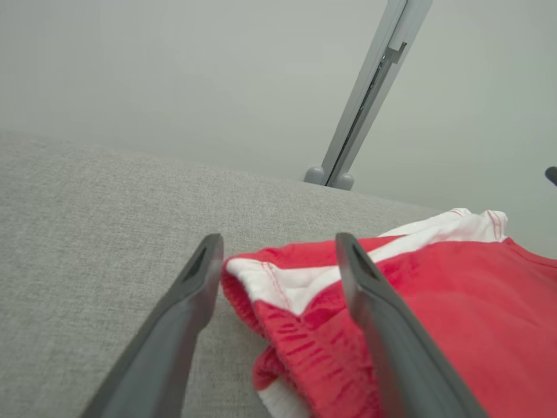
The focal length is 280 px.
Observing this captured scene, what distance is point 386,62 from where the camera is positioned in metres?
0.522

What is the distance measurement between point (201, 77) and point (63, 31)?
0.220 meters

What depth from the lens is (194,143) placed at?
0.586m

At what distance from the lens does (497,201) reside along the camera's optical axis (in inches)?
28.53

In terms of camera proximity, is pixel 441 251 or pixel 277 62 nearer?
pixel 441 251

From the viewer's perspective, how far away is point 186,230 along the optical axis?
0.184 metres

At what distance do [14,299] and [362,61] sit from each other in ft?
1.856

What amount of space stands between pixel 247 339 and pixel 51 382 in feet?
0.247

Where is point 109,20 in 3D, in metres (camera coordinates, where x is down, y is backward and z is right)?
(-0.296, -0.454, -0.265)

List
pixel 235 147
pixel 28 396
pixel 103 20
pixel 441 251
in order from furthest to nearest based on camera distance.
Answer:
pixel 235 147, pixel 103 20, pixel 441 251, pixel 28 396

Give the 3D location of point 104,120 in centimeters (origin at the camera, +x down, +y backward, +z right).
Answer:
(-16.7, -54.6, -32.9)

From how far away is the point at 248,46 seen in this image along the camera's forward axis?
490 mm

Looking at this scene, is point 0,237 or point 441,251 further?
point 441,251

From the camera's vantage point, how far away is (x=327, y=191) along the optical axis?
302 millimetres

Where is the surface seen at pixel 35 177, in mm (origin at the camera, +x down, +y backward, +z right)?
(-22, -195, -166)

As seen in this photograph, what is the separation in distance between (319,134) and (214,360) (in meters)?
0.535

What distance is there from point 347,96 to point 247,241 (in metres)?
0.461

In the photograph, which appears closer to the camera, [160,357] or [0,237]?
[160,357]

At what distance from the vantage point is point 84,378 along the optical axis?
10.3 centimetres

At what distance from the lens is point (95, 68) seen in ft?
1.614

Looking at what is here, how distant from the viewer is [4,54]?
46.7cm

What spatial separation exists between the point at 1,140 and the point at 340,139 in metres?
0.528

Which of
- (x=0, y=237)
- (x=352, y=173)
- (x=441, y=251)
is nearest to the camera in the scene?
(x=0, y=237)
